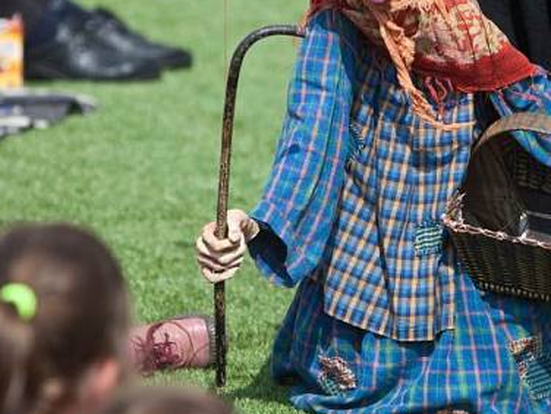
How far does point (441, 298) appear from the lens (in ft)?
20.0

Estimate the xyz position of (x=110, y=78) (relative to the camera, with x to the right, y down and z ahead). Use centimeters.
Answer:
(-58, -45, 1118)

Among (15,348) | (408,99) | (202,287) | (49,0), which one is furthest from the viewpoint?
(49,0)

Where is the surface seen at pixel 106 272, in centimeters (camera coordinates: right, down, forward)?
(-21, 8, 399)

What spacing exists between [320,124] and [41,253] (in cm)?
201

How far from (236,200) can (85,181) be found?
0.53 metres

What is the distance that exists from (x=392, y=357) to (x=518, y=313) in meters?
0.26

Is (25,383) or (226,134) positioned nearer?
(25,383)

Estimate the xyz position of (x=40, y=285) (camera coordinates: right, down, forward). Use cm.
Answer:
(-29, 10, 391)

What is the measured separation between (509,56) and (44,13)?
5447mm

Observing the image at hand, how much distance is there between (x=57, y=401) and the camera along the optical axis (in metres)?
3.98

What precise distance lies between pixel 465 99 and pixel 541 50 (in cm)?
55

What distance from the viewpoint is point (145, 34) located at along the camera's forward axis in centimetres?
1220

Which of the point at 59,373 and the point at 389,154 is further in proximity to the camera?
the point at 389,154

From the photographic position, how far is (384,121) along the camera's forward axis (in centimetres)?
601

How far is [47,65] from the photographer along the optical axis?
1126 cm

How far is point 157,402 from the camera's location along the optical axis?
350cm

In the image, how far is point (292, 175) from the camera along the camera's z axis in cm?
591

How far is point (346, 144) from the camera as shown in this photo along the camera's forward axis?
6052mm

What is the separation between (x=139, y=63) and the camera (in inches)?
441

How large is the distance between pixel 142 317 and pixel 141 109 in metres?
3.39

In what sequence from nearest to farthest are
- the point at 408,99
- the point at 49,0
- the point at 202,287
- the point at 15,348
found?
1. the point at 15,348
2. the point at 408,99
3. the point at 202,287
4. the point at 49,0

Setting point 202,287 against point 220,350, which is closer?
point 220,350
